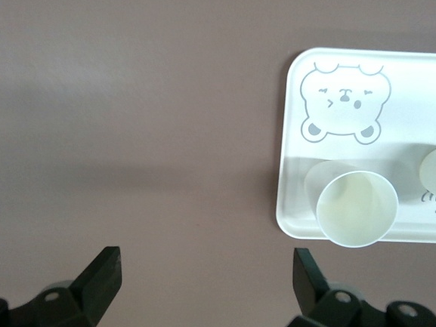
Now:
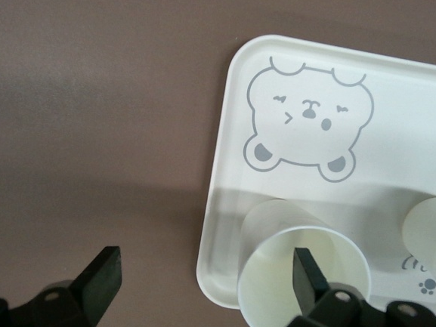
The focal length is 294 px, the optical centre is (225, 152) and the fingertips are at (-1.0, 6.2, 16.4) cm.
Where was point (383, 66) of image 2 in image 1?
[395, 58]
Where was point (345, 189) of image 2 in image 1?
[375, 148]
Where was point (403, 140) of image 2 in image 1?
[415, 108]
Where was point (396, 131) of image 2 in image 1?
[408, 103]
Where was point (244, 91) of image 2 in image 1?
[298, 88]
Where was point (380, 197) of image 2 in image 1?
[401, 151]
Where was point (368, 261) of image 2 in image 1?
[396, 198]
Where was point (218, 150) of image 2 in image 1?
[284, 132]
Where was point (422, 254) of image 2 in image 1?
[434, 187]
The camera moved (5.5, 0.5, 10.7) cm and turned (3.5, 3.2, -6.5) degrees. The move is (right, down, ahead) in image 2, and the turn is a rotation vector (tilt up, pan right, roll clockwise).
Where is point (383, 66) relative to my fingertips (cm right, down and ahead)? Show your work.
Same point in image 1: (395, 58)
Lens distortion: small
Without the rotation = (395, 58) rotated by (-3.5, -3.2, 6.5) degrees = (379, 98)
Shift in y = 98 - 66 = 32 px
Pixels from centre = 98 - 152 = -54 px
Depth = (focal length * move down - pixels from centre * move ahead) / shift = (294 * 0.5 - (-54) * 10.7) / 32 = (147 - (-577.8)) / 32 = 724.8 / 32 = 22.6 cm
Right of the camera = (x - centre x) * depth / focal length = (383 - 225) * 22.6 / 294 = 12.1 cm
Down from the camera = (y - centre y) * depth / focal length = (66 - 152) * 22.6 / 294 = -6.6 cm
Offset = (right, down, depth) - fingertips = (12.1, -6.6, 22.6) - (-1.0, 6.2, 16.4) = (13.1, -12.8, 6.2) cm
If I closed now, would that point be between the fingertips? no
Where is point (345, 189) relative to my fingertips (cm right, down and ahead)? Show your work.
Same point in image 1: (375, 148)
Lens distortion: small
Without the rotation = (375, 148) rotated by (-3.5, -3.2, 6.5) degrees = (354, 182)
Shift in x = 354 - 345 = 9 px, too small to triangulate
Estimated depth: about 24.3 cm
Right of the camera = (x - centre x) * depth / focal length = (345 - 225) * 24.3 / 294 = 9.9 cm
Down from the camera = (y - centre y) * depth / focal length = (189 - 152) * 24.3 / 294 = 3.1 cm
Offset = (right, down, depth) - fingertips = (9.9, 3.1, 24.3) - (-1.0, 6.2, 16.4) = (10.9, -3.1, 7.9) cm
If I closed now, would that point be between the fingertips? no
